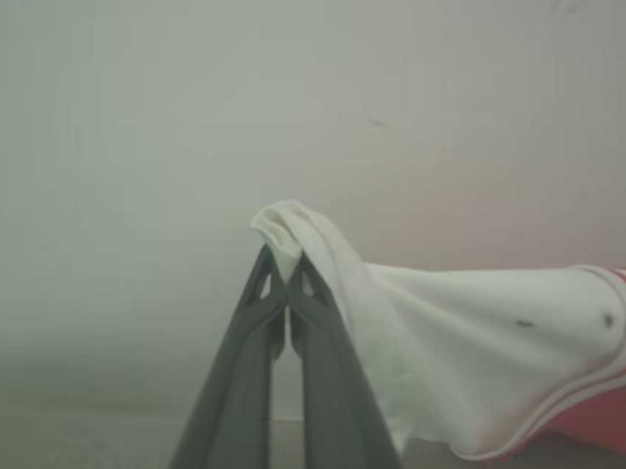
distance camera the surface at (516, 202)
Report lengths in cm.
30.1
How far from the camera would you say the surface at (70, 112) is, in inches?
10.6
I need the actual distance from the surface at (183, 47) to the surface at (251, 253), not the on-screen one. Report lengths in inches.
6.8
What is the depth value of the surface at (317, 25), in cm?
24.4
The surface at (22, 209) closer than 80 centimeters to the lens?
yes
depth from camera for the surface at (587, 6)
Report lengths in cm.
23.6
